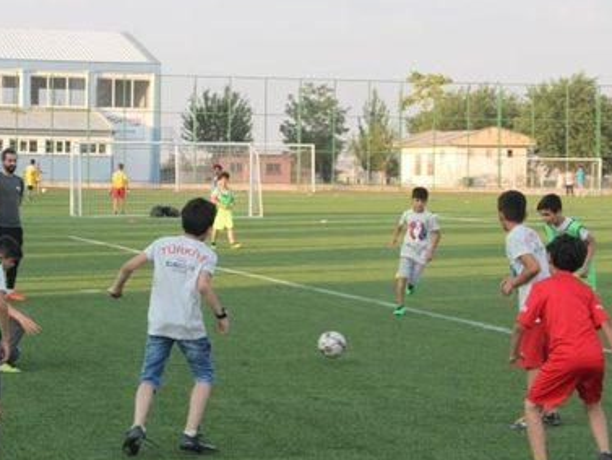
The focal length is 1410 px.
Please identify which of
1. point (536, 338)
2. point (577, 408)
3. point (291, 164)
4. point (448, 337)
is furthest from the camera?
point (291, 164)

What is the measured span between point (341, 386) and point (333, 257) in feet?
50.0

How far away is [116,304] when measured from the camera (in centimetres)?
1756

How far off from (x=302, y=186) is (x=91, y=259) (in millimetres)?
52268

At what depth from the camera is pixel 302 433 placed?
370 inches

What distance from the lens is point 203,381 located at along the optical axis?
8672 millimetres

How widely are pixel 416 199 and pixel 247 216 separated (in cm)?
2850

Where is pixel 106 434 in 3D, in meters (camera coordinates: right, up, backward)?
(-1.30, -1.33, -9.17)

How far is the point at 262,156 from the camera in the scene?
69.7 metres

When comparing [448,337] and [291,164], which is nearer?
[448,337]

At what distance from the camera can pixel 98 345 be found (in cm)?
1367

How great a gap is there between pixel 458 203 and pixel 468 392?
50.9 m

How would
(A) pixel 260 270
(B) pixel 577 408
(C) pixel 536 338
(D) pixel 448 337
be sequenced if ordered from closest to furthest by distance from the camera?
(C) pixel 536 338
(B) pixel 577 408
(D) pixel 448 337
(A) pixel 260 270

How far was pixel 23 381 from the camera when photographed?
1135cm

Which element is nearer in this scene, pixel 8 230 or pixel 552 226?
pixel 552 226

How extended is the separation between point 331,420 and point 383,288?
34.6 feet

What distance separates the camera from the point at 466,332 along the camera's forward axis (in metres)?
15.3

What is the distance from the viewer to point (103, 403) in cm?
1036

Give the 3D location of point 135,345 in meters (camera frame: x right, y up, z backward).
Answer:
(-1.66, -1.12, -13.70)

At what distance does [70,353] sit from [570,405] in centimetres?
477

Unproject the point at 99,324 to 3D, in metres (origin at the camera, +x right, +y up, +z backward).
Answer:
(-2.26, -1.04, -15.45)

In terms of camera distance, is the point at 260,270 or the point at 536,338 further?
the point at 260,270

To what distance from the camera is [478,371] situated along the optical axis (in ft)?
40.7
